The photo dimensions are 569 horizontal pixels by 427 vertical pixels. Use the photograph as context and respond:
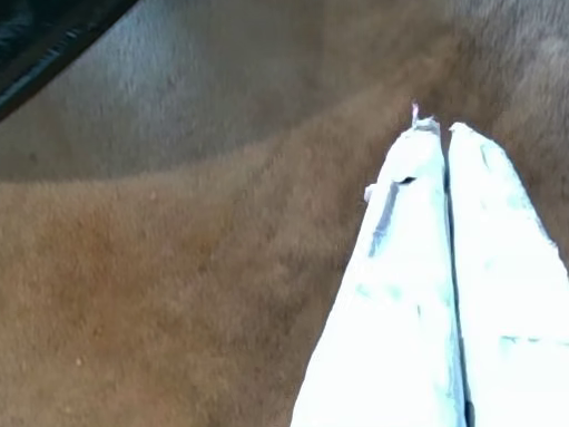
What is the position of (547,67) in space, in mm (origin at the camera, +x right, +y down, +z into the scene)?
(242, -134, 641)

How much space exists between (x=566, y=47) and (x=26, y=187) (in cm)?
51.7

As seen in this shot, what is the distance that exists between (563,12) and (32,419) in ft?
1.999

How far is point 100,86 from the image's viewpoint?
698 millimetres

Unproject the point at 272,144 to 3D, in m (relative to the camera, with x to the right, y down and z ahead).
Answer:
(-0.010, -0.063, 0.672)

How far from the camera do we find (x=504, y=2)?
651mm

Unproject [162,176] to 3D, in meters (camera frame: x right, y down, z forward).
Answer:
(-0.111, -0.034, 0.683)

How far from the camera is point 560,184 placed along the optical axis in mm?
633

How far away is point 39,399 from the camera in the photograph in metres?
0.684

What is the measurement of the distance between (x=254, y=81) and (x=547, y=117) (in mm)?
273

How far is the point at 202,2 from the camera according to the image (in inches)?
27.21

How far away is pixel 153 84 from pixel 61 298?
21.2 centimetres

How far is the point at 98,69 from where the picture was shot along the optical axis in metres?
0.699

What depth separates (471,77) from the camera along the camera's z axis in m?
0.650

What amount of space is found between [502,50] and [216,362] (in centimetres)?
38.6

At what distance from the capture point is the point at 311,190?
2.179 ft

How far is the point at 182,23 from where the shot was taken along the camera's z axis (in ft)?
2.270

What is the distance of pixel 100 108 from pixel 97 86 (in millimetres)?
22
